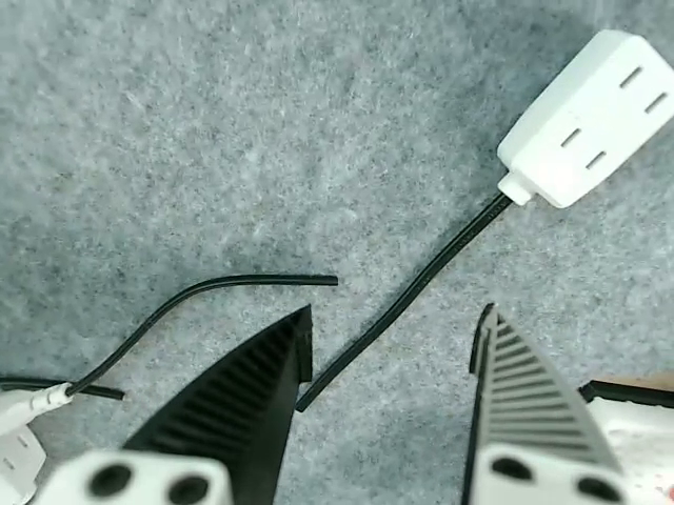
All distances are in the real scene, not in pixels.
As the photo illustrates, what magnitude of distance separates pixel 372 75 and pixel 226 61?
46 mm

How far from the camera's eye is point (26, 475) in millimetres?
208

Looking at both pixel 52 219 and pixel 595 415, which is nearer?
pixel 52 219

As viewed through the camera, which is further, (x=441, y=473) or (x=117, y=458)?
(x=441, y=473)

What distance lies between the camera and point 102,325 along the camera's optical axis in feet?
0.63

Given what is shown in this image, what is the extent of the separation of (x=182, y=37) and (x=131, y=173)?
0.160 ft

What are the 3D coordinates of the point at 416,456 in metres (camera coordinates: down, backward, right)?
(0.100, -0.234, 0.039)

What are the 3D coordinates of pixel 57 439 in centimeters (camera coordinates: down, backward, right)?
(8.7, -22.3, -13.1)

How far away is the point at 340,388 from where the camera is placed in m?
0.21

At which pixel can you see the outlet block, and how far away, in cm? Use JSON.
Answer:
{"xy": [585, 118], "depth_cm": 14.1}

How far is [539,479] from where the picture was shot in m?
0.07

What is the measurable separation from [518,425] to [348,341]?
0.395 ft

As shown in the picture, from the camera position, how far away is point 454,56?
0.15 m

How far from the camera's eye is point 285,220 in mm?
173

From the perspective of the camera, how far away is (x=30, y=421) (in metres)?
0.20

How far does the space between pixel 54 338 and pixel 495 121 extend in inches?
7.48

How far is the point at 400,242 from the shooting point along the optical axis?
17.9 centimetres

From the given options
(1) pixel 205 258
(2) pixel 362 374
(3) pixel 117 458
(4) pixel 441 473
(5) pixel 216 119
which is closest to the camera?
(3) pixel 117 458
